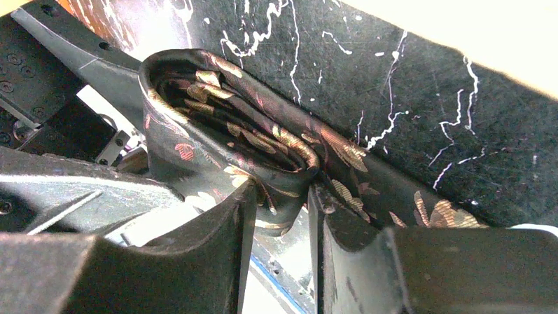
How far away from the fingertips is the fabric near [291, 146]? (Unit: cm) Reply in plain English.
I estimate 2.0 centimeters.

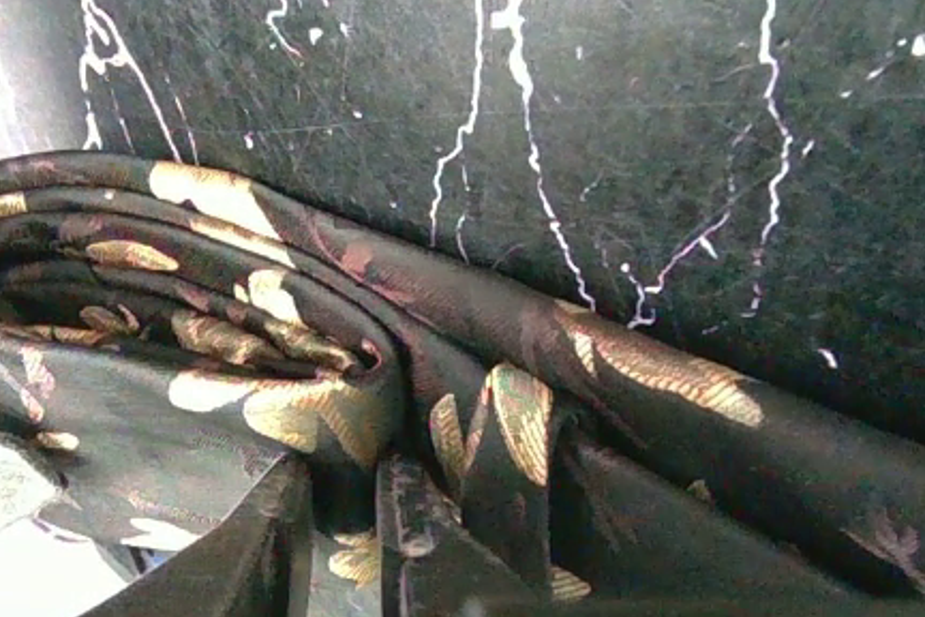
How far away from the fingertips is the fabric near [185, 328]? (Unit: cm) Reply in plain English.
I estimate 3.7 centimeters.

